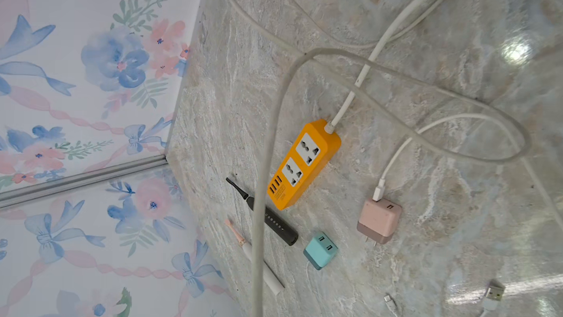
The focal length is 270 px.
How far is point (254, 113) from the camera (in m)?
0.50
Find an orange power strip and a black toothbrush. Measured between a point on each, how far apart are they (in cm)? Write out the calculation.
Orange power strip: pixel (315, 147), depth ≈ 37.2 cm
Black toothbrush: pixel (273, 220), depth ≈ 51.7 cm
Offset across the image ≈ 11.9 cm
Depth offset = 51.7 - 37.2 = 14.5 cm
Distance = √(offset across the image² + depth offset²) = √(11.9² + 14.5²) = 18.8 cm
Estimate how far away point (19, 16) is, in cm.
42.8
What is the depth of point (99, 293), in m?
0.74
